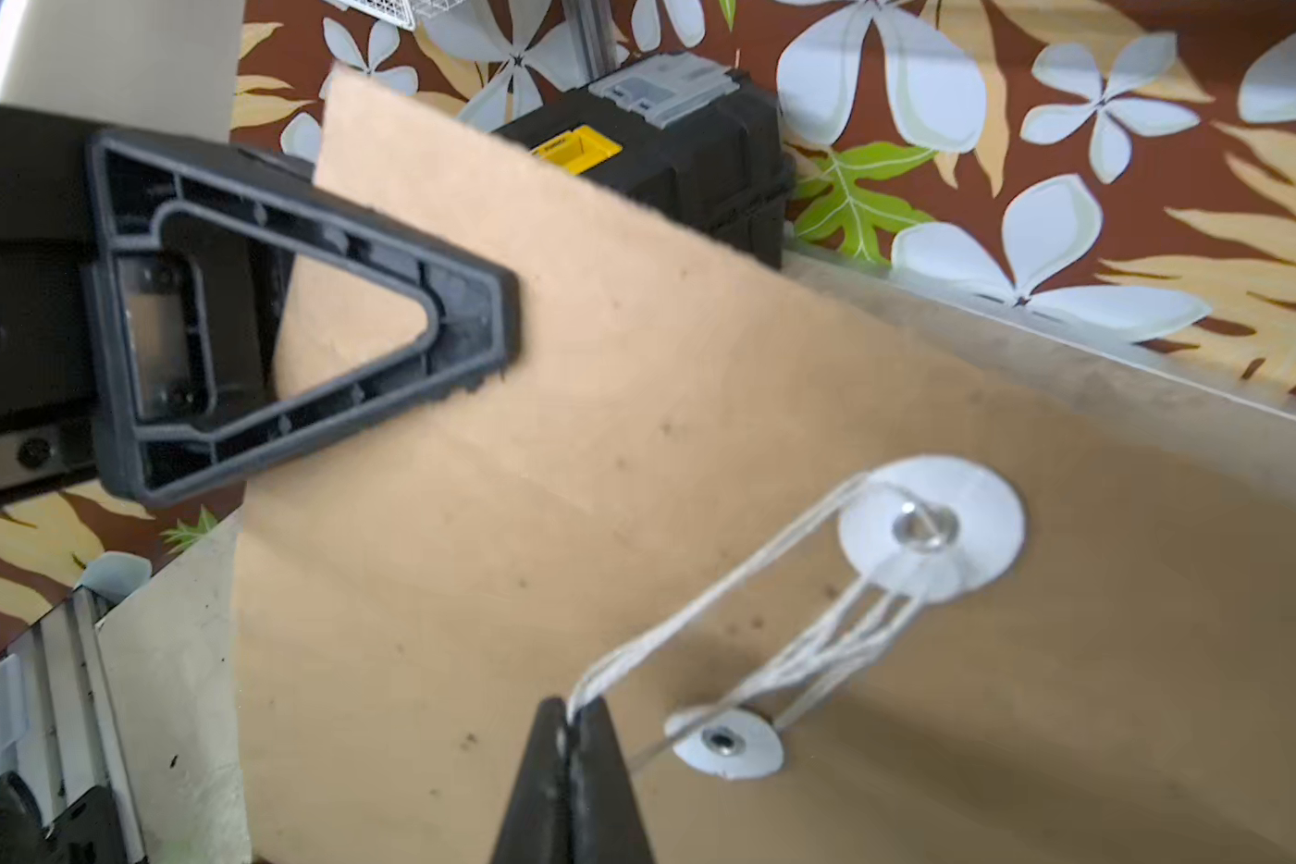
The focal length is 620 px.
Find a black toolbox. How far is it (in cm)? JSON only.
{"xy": [671, 129], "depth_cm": 50.4}
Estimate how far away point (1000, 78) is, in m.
0.461
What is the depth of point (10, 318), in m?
0.107
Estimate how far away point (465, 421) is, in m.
0.114
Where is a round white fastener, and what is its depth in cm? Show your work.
Location: (935, 549)
Edges: (891, 591), (976, 463)
Span in the image = √((976 − 891)² + (591 − 463)²) = 154 px
Real span ≈ 2.3 cm
Depth = focal length × real span / span in the image = 620 × 2.3 / 154 = 9.3 cm
